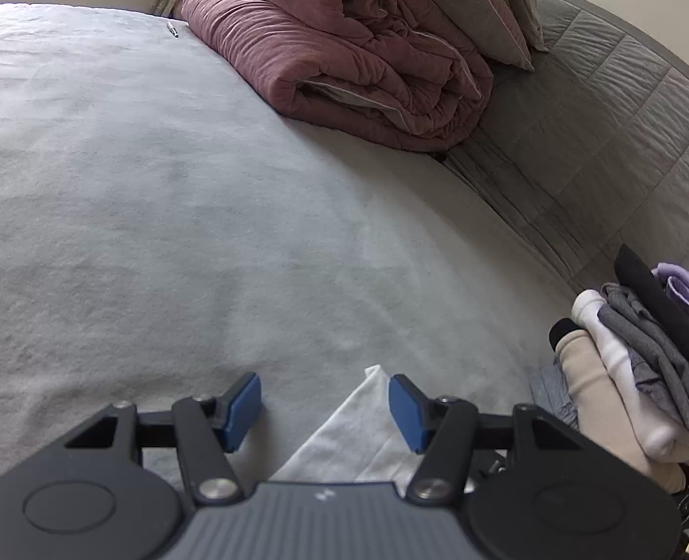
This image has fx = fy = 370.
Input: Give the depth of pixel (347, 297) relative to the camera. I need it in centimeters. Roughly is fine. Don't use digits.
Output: twenty-four centimetres
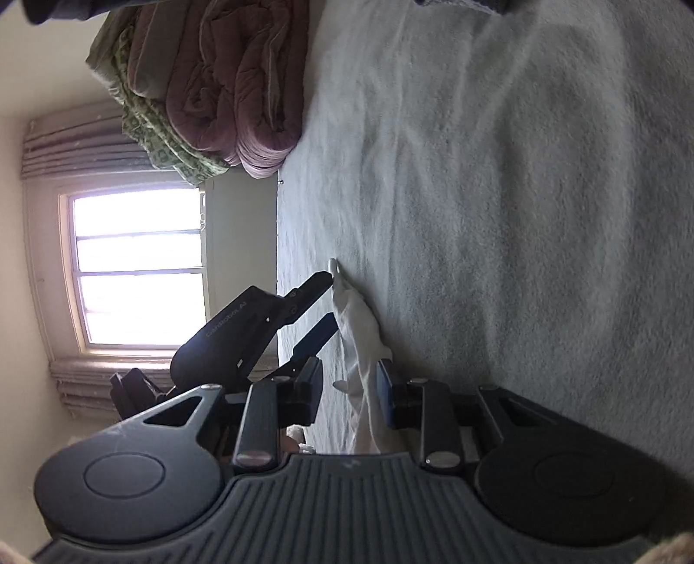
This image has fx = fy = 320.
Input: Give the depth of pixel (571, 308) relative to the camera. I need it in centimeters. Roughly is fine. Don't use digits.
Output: seven centimetres
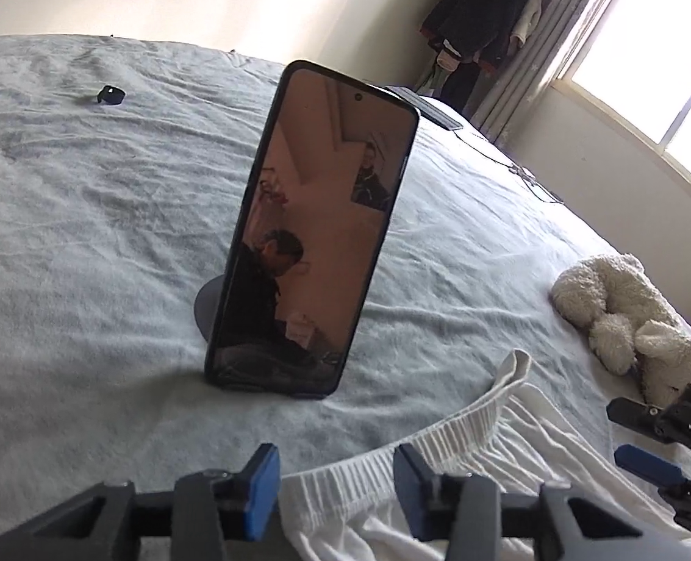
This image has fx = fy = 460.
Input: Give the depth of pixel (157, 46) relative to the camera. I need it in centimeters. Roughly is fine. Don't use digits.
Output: sixty-four centimetres
